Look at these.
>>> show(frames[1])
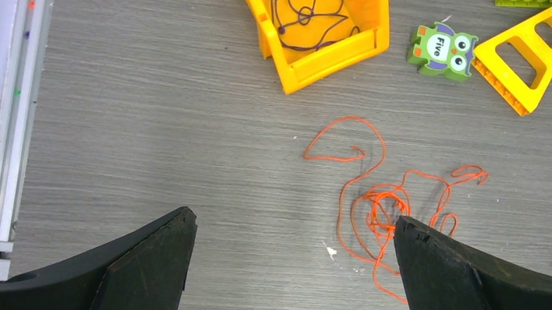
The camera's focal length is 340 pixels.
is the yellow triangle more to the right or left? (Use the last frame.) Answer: Right.
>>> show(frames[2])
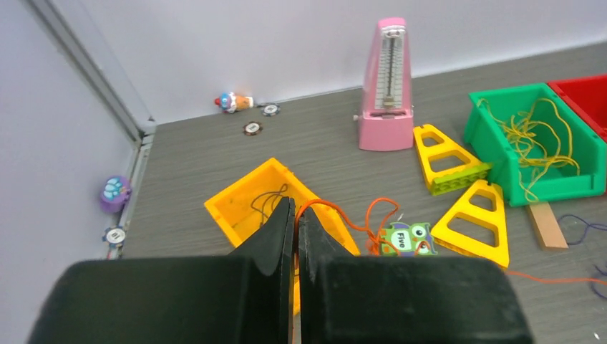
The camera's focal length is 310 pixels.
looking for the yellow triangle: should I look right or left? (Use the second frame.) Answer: Right.
